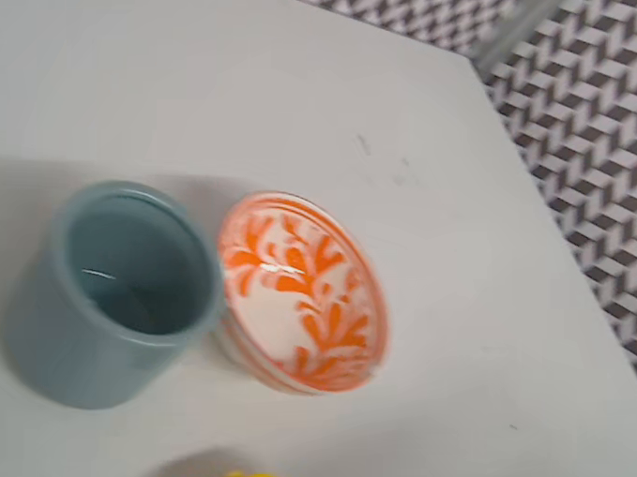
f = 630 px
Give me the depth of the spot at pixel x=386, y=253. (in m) 0.518 metres
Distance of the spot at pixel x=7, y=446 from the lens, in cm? 26.9 centimetres
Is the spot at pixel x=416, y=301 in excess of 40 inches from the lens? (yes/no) no
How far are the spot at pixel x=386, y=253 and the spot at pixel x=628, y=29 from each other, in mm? 491 millimetres
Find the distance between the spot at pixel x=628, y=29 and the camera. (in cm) 78.0 centimetres
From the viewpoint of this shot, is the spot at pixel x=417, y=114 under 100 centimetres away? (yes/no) yes
